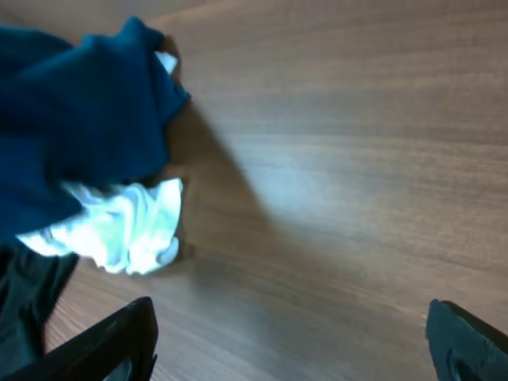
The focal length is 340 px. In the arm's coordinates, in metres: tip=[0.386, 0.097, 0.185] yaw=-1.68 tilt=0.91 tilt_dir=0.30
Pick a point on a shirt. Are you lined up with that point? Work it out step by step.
Shirt: at (59, 127)
Spot straight below the gripper: (418, 324)
Offset right in the image ≈ -0.321 m
Offset up in the image ≈ 0.190 m
Image right, in the arm's axes = (cos(yaw), sin(yaw)) = (cos(-1.68), sin(-1.68)) = (-0.109, -0.994)
Image up, in the arm's axes = (-sin(yaw), cos(yaw)) = (0.994, -0.109)
Move = offset right × image right + offset up × image up = -0.321 × (-0.109, -0.994) + 0.190 × (0.994, -0.109) = (0.224, 0.298) m
Goal = tip + move = (0.386, 0.097) + (0.224, 0.298) = (0.610, 0.395) m
Distance to move = √(0.224² + 0.298²) = 0.373 m
Lined up (within 0.02 m)? 0.373 ≥ 0.02, so no
